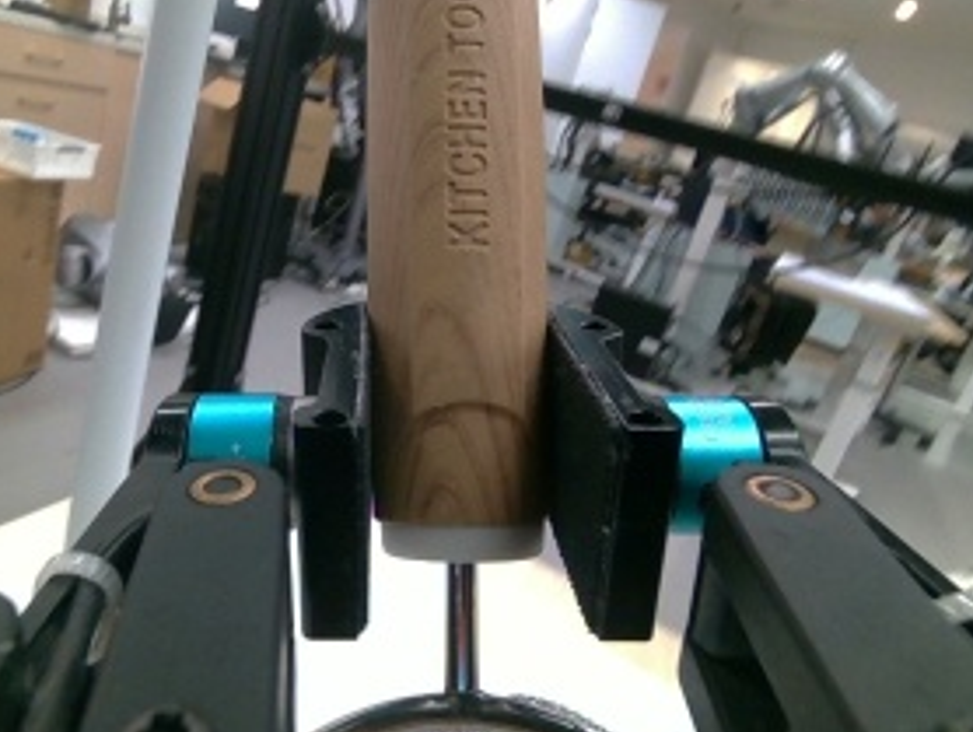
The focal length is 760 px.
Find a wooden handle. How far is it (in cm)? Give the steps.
Pixel: (456, 162)
Edge pixels: (369, 239), (540, 239)
Size in the image = 540 - 369 = 171 px
Actual size ≈ 2.0 cm
Depth = focal length · actual size / size in the image = 760 · 2.0 / 171 = 8.9 cm
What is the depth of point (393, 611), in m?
0.49
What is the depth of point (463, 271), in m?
0.09
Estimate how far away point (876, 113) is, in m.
2.35
